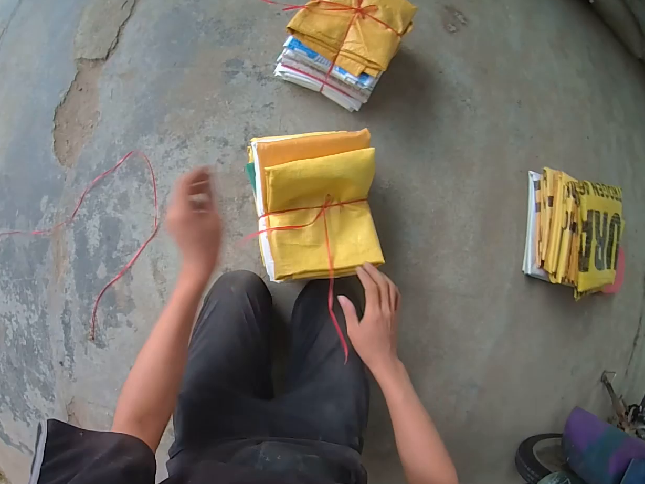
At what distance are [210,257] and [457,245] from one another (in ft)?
2.134

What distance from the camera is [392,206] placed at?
793mm

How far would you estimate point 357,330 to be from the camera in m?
0.522

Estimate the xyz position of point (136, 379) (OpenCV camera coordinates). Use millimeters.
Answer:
(-240, 180, 343)

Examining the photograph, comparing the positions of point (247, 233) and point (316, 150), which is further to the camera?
point (247, 233)

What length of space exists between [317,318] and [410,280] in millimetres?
290

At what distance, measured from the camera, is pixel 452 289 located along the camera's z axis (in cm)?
82.2

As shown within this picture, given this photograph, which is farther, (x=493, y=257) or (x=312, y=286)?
(x=493, y=257)

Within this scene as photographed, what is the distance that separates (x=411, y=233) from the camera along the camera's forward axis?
79.8 centimetres

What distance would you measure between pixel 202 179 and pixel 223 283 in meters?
0.292

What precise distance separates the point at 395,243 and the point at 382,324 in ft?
1.093

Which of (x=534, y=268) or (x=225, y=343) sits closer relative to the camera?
(x=225, y=343)

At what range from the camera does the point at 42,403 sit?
67.7 cm

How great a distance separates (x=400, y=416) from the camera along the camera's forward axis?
1.438 feet

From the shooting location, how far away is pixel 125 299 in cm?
71.3

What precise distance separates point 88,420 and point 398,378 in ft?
3.180

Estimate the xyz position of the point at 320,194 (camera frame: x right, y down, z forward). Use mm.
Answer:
(-3, -86, 581)

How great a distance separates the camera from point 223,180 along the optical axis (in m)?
0.741

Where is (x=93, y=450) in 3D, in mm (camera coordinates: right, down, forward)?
(-229, 217, 217)

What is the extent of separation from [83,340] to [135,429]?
593mm

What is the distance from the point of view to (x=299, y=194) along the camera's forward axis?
555 millimetres

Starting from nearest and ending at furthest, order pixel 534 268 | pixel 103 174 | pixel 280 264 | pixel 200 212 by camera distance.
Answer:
1. pixel 200 212
2. pixel 280 264
3. pixel 103 174
4. pixel 534 268

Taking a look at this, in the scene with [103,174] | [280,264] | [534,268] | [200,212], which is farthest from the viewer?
[534,268]
